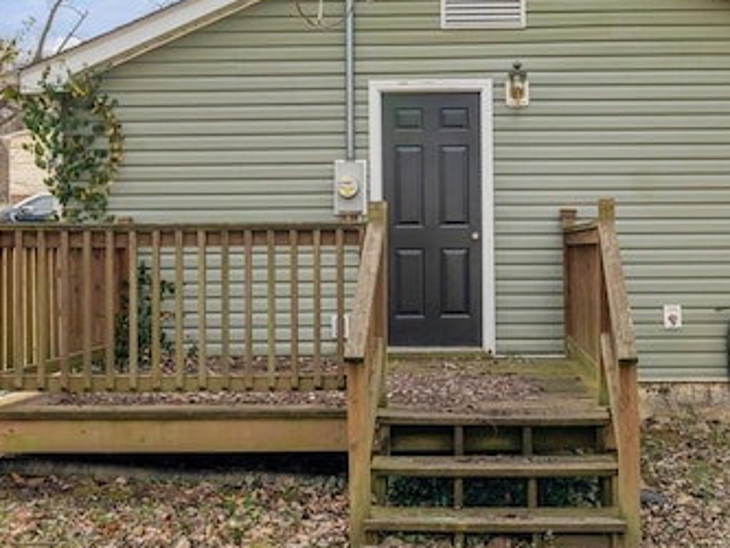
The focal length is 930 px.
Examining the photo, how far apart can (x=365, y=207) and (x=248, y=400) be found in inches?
74.5

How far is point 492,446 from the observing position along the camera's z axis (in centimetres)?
493

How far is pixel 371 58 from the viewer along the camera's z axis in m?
6.93

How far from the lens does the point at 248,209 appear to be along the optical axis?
7118 millimetres

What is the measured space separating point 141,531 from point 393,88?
3.66 meters

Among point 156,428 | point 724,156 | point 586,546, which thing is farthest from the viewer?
point 724,156

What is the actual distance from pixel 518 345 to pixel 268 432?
2.49 meters

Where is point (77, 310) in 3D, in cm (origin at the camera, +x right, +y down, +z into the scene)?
(-176, 22, 605)

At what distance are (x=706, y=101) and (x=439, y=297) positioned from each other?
250 cm

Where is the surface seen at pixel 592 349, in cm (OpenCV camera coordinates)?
(133, 44, 533)

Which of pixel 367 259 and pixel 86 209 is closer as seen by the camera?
pixel 367 259

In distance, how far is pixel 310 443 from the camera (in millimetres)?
5085

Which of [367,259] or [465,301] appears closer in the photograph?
[367,259]

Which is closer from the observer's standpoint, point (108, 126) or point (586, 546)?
point (586, 546)

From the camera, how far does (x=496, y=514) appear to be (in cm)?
442

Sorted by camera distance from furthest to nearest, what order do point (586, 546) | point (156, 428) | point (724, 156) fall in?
1. point (724, 156)
2. point (156, 428)
3. point (586, 546)

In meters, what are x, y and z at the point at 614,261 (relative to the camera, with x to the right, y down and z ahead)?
(1.28, -0.06, 4.67)

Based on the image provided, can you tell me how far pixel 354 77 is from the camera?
6.94 meters

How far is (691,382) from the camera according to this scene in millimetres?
6845

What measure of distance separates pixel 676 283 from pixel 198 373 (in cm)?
363

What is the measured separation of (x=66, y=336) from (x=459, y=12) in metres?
3.60

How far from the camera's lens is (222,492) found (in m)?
5.29

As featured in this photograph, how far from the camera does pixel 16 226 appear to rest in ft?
16.8
